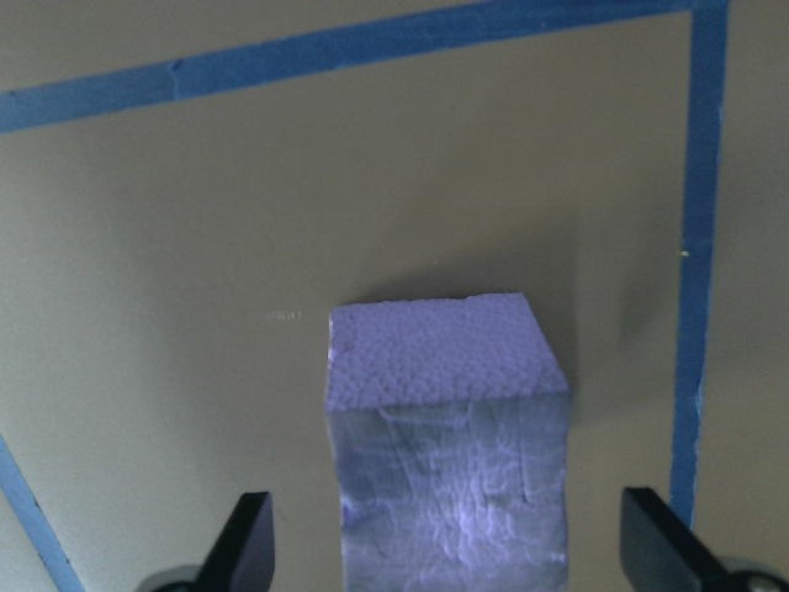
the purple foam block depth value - 13.3 cm
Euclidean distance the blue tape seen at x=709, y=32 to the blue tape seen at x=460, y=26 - 6.7 cm
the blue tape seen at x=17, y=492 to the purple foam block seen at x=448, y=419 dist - 17.2 cm
